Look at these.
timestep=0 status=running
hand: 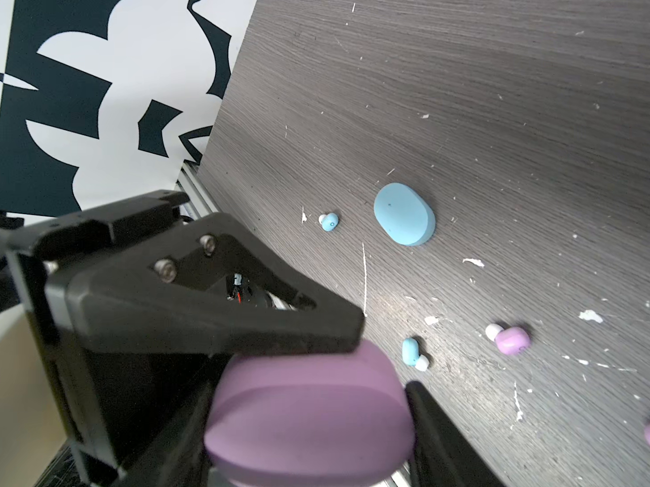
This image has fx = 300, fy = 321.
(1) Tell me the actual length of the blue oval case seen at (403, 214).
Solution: roughly 0.063m
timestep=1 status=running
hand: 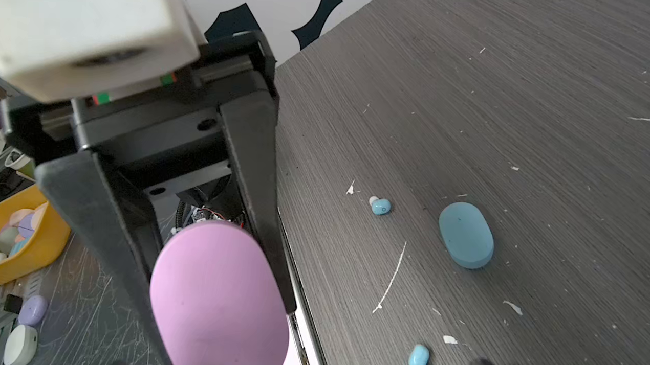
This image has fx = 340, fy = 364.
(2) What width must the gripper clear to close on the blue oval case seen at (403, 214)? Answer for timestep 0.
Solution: roughly 0.043m
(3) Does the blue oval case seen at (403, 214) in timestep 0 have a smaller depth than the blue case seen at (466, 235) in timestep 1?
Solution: yes
